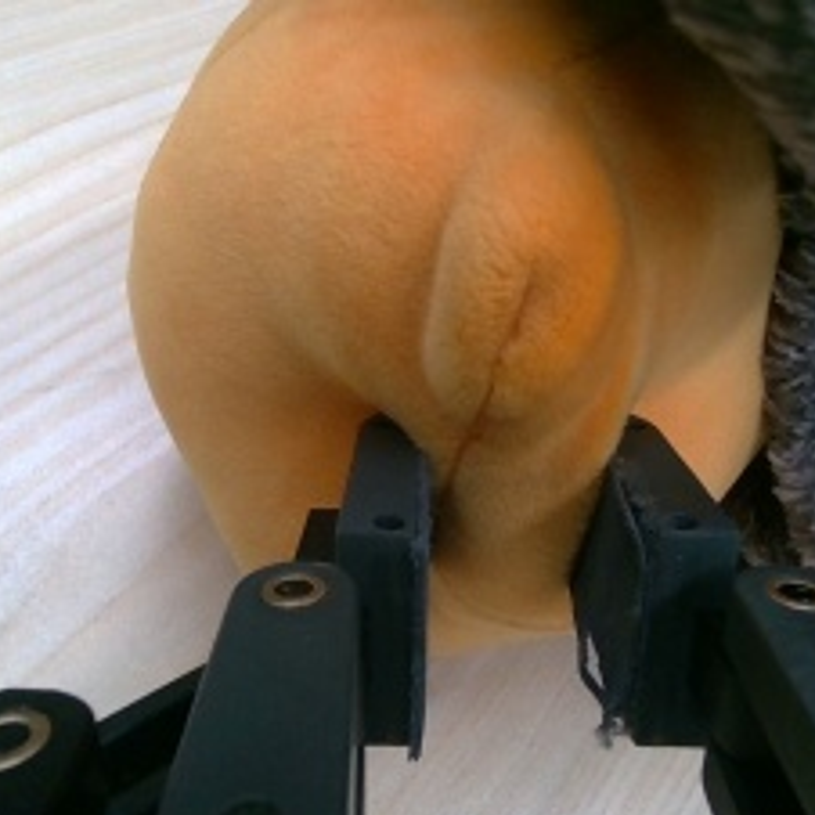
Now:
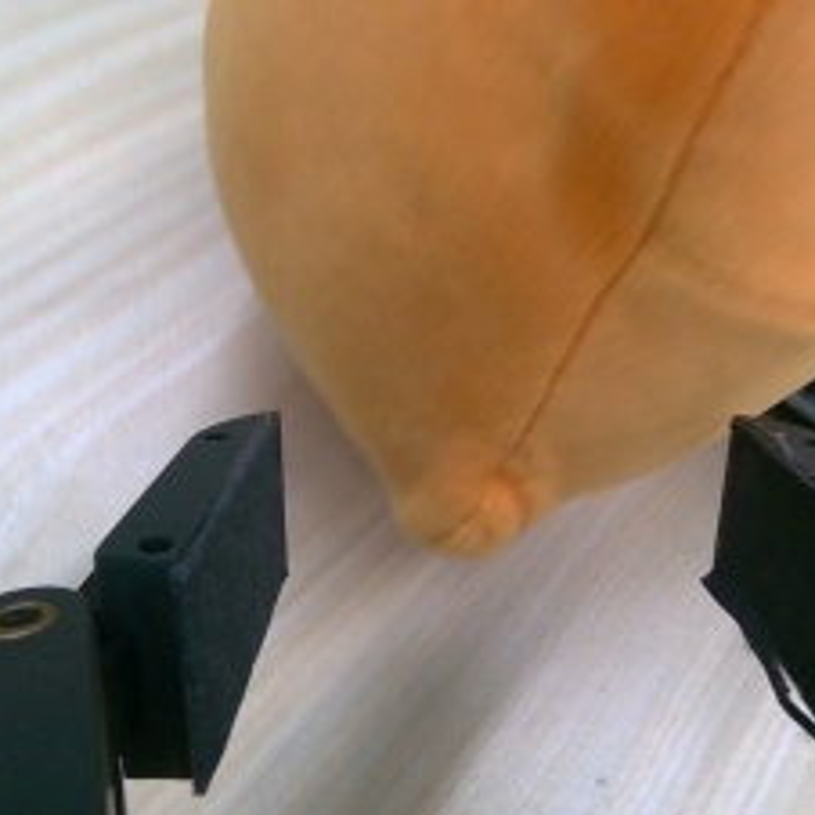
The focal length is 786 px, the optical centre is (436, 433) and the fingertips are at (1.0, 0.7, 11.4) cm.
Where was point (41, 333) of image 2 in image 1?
[38, 413]
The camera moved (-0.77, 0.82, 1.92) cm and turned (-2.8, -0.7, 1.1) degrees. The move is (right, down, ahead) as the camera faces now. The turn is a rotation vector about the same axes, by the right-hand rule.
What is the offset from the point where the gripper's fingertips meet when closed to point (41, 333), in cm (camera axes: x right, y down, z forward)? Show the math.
In image 1: (38, 413)
Lens distortion: small
With the camera's turn undone = (38, 413) rotated by (2.8, 0.7, -1.1) degrees = (48, 382)
Disparity in y = 382 − 333 = 49 px
Pixels from centre = 382 − 433 = -51 px
Depth = (focal length × move down − pixels from centre × move ahead) / disparity = (786 × 0.82 − (-51) × 1.92) / 49 = (644.52 − (-97.92)) / 49 = 742.44 / 49 = 15.2 cm
Right of the camera = (x − centre x) × depth / focal length = (41 − 436) × 15.2 / 786 = -7.6 cm
Down from the camera = (y − centre y) × depth / focal length = (333 − 433) × 15.2 / 786 = -1.9 cm
Offset = (right, down, depth) − fingertips = (-7.6, -1.9, 15.2) − (1.0, 0.7, 11.4) = (-8.6, -2.6, 3.8) cm
Would the fingertips close on that exact spot? no
